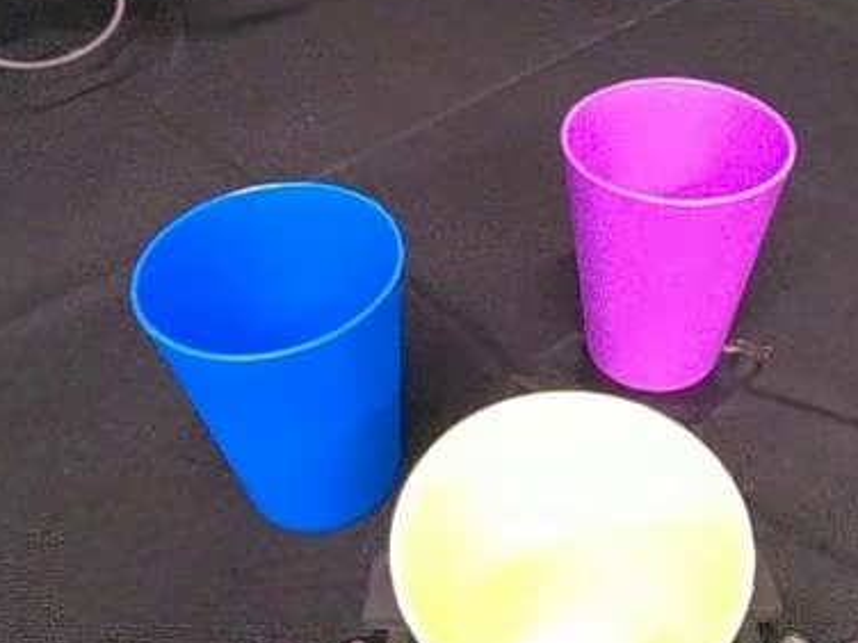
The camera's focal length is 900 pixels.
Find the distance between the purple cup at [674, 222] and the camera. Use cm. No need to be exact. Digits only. 23
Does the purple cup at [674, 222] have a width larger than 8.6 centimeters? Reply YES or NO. NO
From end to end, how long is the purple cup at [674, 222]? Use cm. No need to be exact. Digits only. 9
